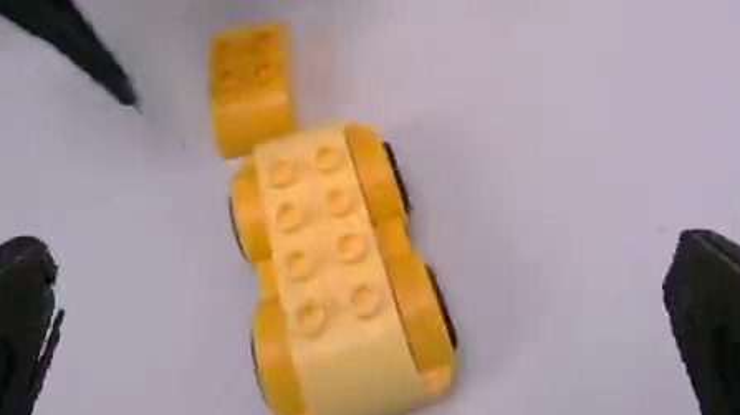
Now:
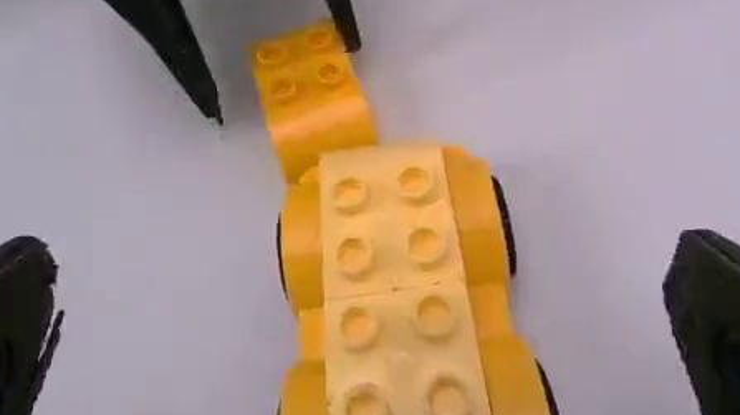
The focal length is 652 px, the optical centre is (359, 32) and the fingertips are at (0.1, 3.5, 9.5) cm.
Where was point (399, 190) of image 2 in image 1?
[316, 165]
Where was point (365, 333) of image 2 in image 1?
[303, 267]
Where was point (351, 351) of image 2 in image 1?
[296, 280]
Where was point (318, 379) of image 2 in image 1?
[276, 306]
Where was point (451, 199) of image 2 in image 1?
[353, 165]
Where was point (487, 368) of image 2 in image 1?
[390, 274]
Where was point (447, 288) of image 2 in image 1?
[357, 227]
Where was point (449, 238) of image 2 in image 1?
[354, 193]
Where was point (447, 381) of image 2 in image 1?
[363, 287]
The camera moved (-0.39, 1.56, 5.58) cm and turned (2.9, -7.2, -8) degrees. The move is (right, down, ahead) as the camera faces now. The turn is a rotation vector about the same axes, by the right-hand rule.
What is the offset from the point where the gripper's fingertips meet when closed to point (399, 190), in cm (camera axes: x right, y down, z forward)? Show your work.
In image 1: (316, 165)
Lens distortion: small
Without the rotation = (316, 165) rotated by (-2.9, 7.2, 8) degrees = (377, 198)
Disparity in x = 377 - 399 = -22 px
Pixels from centre = 377 - 359 = 18 px
Depth = (focal length · move right - pixels from centre · move ahead) / disparity = (652 · (-0.39) - 18 · 5.58) / (-22) = (-254.28 - 100.44) / (-22) = -354.72 / (-22) = 16.1 cm
Right of the camera = (x - centre x) · depth / focal length = (399 - 359) · 16.1 / 652 = 1.0 cm
Down from the camera = (y - centre y) · depth / focal length = (190 - 32) · 16.1 / 652 = 3.9 cm
Offset = (right, down, depth) - fingertips = (1.0, 3.9, 16.1) - (0.1, 3.5, 9.5) = (0.9, 0.4, 6.6) cm
Between the fingers? no
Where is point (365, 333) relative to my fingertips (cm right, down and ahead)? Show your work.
In image 1: (303, 267)
Lens distortion: small
Without the rotation = (303, 267) rotated by (-2.9, 7.2, 8) degrees = (350, 299)
Disparity in y = 299 - 333 = -34 px
Pixels from centre = 299 - 32 = 267 px
Depth = (focal length · move down - pixels from centre · move ahead) / disparity = (652 · 1.56 - 267 · 5.58) / (-34) = (1017.12 - 1489.86) / (-34) = -472.74 / (-34) = 13.9 cm
Right of the camera = (x - centre x) · depth / focal length = (365 - 359) · 13.9 / 652 = 0.1 cm
Down from the camera = (y - centre y) · depth / focal length = (333 - 32) · 13.9 / 652 = 6.4 cm
Offset = (right, down, depth) - fingertips = (0.1, 6.4, 13.9) - (0.1, 3.5, 9.5) = (0.0, 2.9, 4.4) cm
Between the fingers? no
